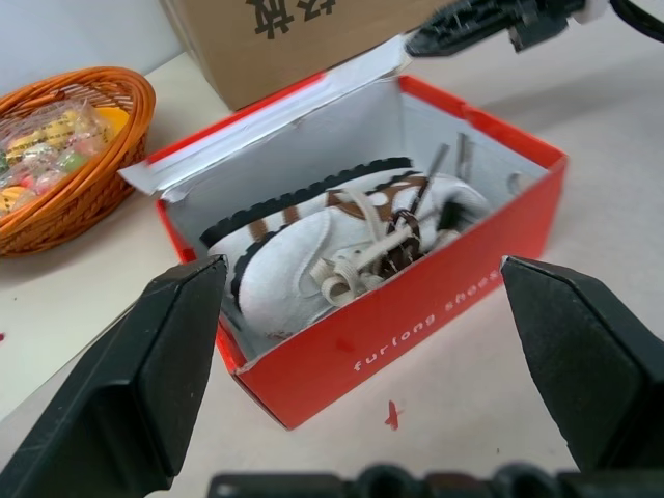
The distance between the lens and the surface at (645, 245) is 0.252 m.
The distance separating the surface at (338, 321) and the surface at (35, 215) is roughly 0.275 m.
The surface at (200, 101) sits 0.508 m from the camera.
